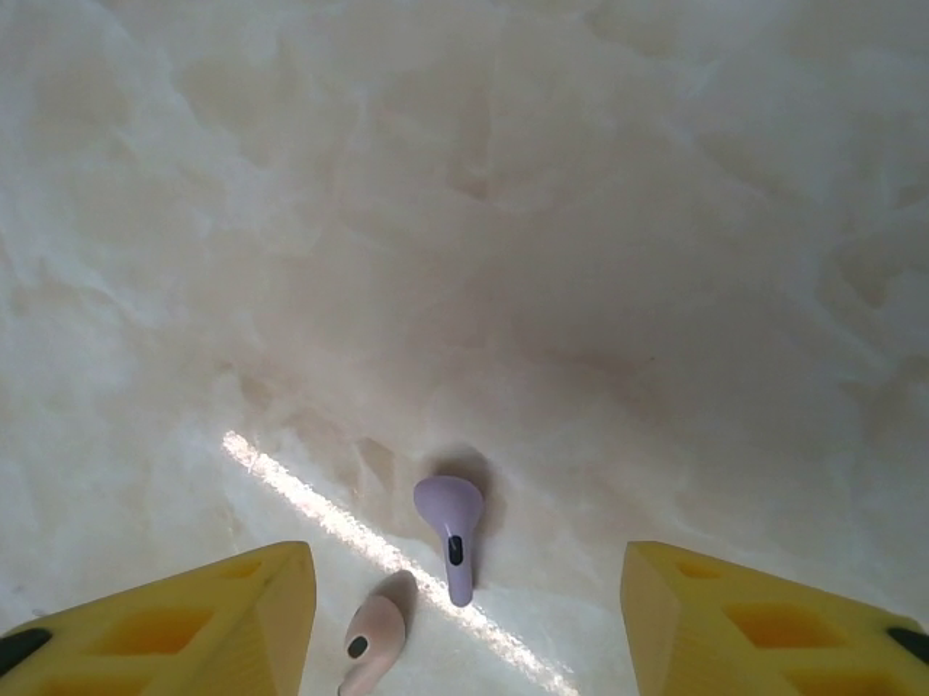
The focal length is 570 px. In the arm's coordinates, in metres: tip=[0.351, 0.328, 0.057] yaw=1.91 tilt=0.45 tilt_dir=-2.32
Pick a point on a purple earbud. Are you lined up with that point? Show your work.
Purple earbud: at (450, 529)
Spot straight below the gripper: (508, 489)
Error right in the image ≈ -0.011 m
Error up in the image ≈ -0.007 m
Image right, in the arm's axes = (cos(yaw), sin(yaw)) = (cos(1.91), sin(1.91)) = (-0.333, 0.943)
Image up, in the arm's axes = (-sin(yaw), cos(yaw)) = (-0.943, -0.333)
Move = error right · image right + error up · image up = -0.011 · (-0.333, 0.943) + (-0.007) · (-0.943, -0.333) = (0.010, -0.008) m
Target = tip + move = (0.351, 0.328) + (0.010, -0.008) = (0.361, 0.320) m
Length of the move = √(0.010² + (-0.008)²) = 0.013 m
Lined up (within 0.02 m)? 0.013 < 0.02, so yes
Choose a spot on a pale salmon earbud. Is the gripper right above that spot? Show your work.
Pale salmon earbud: at (370, 641)
Spot straight below the gripper: (508, 489)
Error right in the image ≈ -0.030 m
Error up in the image ≈ -0.035 m
Image right, in the arm's axes = (cos(yaw), sin(yaw)) = (cos(1.91), sin(1.91)) = (-0.333, 0.943)
Image up, in the arm's axes = (-sin(yaw), cos(yaw)) = (-0.943, -0.333)
Move = error right · image right + error up · image up = -0.030 · (-0.333, 0.943) + (-0.035) · (-0.943, -0.333) = (0.043, -0.017) m
Target = tip + move = (0.351, 0.328) + (0.043, -0.017) = (0.394, 0.311) m
Length of the move = √(0.043² + (-0.017)²) = 0.046 m
Lined up (within 0.02 m)? 0.046 ≥ 0.02, so no
